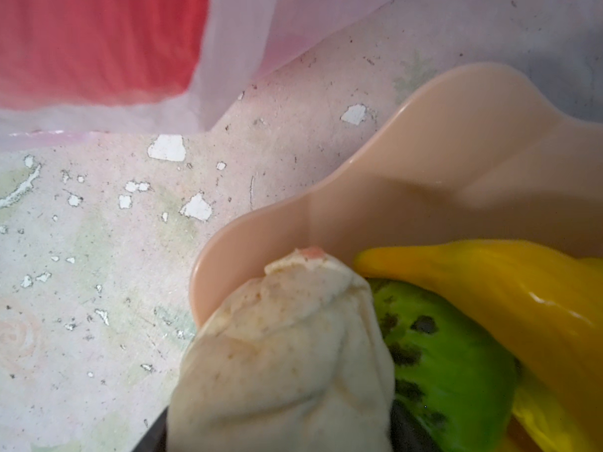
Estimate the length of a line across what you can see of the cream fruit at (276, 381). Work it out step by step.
True size ≈ 5.3 cm
Edges: (178, 381), (394, 381)
Size in the image = 394 − 178 = 216 px
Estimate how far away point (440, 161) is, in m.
0.123
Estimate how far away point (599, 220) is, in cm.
12.9
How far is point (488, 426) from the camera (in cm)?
9.8
